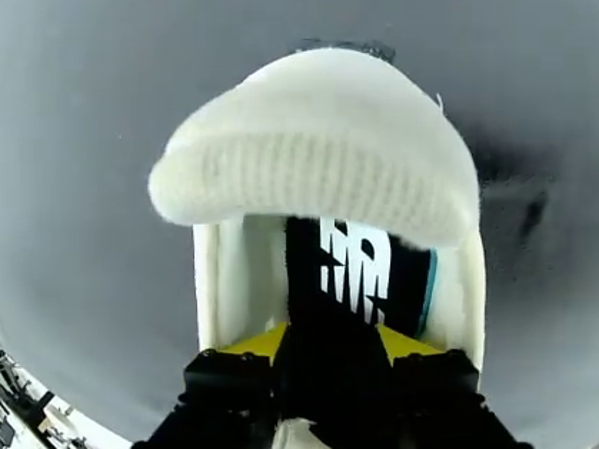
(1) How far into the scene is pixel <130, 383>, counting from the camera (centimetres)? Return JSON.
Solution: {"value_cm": 22.9}
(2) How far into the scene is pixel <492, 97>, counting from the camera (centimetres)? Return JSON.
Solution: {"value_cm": 11.8}
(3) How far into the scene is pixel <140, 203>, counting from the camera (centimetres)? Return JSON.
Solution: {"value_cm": 16.6}
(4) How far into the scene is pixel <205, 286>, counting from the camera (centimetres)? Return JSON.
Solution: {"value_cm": 9.0}
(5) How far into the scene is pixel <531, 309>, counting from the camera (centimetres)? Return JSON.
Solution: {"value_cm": 14.6}
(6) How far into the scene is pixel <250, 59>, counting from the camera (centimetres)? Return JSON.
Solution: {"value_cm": 13.3}
